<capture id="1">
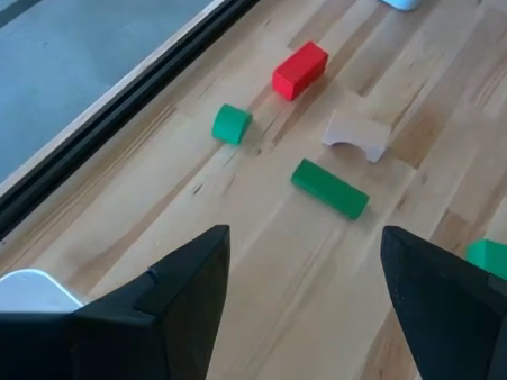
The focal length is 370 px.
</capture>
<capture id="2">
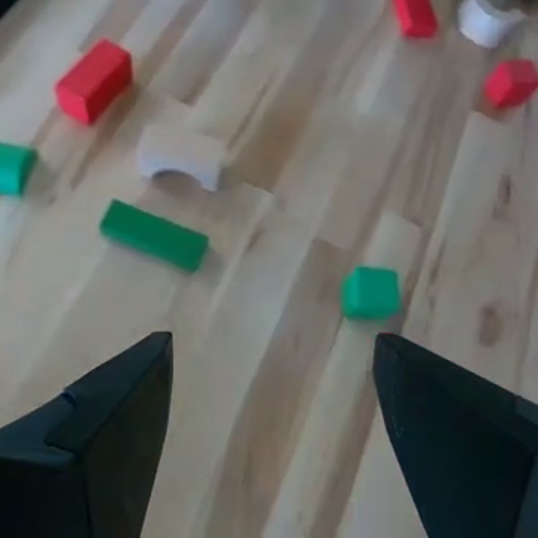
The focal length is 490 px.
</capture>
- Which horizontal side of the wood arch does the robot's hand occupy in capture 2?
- right
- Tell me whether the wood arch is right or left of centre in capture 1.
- right
